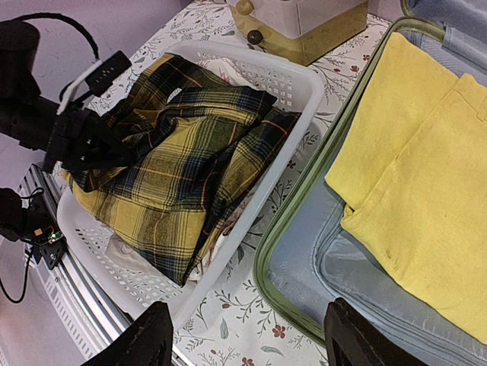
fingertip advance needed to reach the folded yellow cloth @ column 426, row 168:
0.150 metres
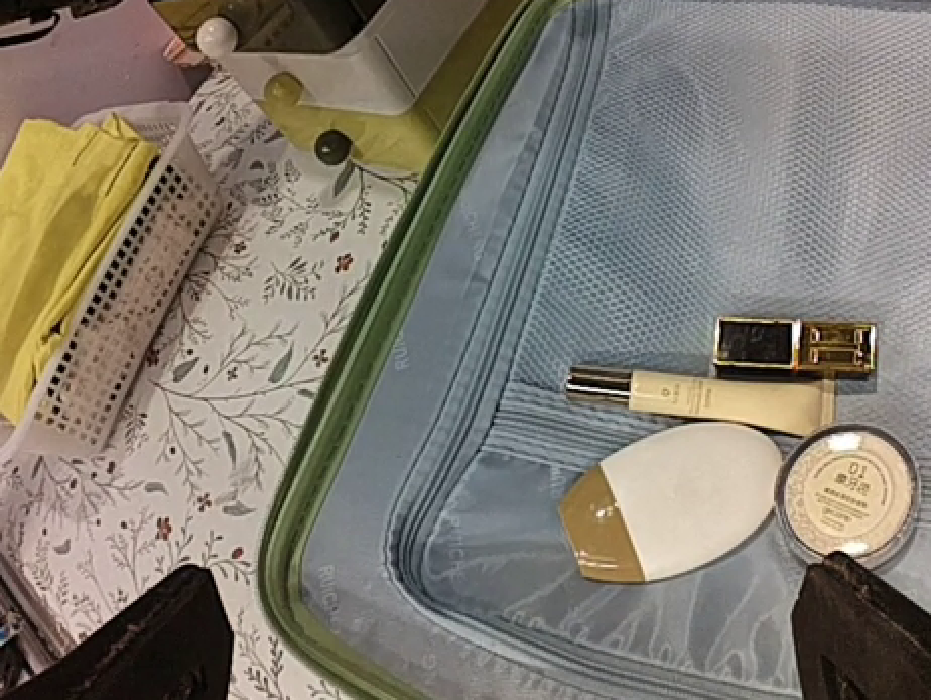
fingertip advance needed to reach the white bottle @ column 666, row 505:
0.136 metres
